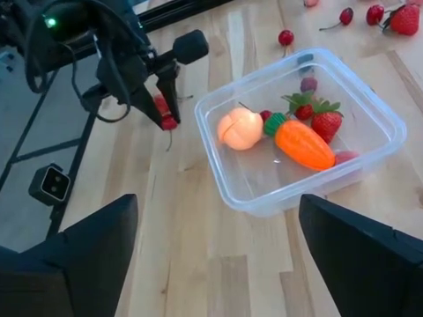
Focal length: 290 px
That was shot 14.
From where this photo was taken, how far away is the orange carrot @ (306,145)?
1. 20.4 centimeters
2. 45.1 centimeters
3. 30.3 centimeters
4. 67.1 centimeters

3.

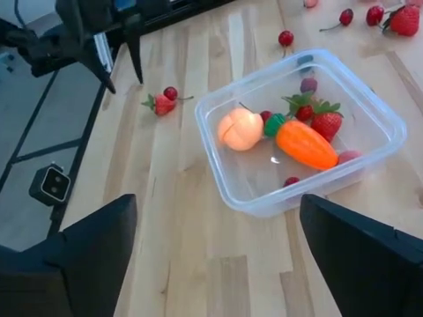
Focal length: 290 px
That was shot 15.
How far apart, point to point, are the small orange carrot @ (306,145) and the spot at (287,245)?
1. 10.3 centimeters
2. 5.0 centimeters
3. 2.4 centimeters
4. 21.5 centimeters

1.

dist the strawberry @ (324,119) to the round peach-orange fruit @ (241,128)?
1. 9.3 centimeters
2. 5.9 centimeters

1.

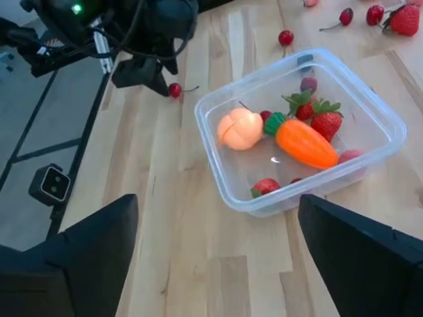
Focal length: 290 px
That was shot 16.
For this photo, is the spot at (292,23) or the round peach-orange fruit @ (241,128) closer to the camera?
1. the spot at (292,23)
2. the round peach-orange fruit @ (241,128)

2.

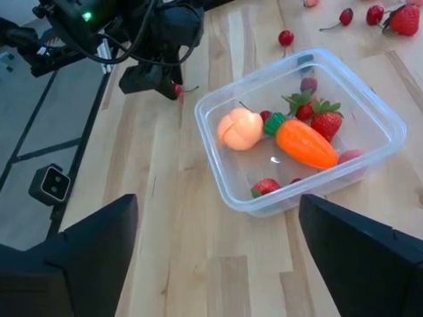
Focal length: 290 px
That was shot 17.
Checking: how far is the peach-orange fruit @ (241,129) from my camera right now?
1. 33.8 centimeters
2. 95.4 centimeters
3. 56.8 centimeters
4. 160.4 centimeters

1.

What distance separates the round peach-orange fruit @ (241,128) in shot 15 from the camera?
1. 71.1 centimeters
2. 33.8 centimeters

2.

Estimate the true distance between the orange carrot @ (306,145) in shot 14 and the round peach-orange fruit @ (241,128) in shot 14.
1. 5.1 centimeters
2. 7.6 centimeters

2.

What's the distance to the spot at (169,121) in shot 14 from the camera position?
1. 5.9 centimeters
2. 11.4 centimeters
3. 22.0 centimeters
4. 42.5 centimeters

4.

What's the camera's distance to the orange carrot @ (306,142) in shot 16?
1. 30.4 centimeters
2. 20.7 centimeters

1.

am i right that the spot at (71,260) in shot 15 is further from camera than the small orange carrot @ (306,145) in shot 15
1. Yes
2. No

2.

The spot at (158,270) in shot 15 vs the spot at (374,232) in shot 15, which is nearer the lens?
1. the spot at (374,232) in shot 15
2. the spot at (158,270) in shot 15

1.

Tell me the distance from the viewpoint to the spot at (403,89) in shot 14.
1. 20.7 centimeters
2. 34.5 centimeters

2.

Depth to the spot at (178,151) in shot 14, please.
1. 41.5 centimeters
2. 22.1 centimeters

1.

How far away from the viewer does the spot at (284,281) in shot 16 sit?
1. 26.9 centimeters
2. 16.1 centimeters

1.

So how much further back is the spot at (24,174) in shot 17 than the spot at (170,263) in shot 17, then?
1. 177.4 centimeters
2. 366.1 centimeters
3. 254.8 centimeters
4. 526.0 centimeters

1.

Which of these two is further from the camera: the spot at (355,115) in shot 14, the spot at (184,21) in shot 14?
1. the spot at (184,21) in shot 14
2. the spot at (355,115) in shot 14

1.

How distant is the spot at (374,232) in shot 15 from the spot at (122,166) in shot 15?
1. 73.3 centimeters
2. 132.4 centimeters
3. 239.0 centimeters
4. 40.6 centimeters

4.

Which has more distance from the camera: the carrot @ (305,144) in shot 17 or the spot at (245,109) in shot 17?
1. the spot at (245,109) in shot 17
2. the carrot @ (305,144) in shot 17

1.

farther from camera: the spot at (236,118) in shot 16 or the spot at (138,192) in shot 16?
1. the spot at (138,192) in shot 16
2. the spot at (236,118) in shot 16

1.

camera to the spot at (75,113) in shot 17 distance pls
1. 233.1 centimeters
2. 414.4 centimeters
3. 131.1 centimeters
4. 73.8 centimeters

1.

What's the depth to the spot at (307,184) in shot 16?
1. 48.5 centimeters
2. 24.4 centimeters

2.

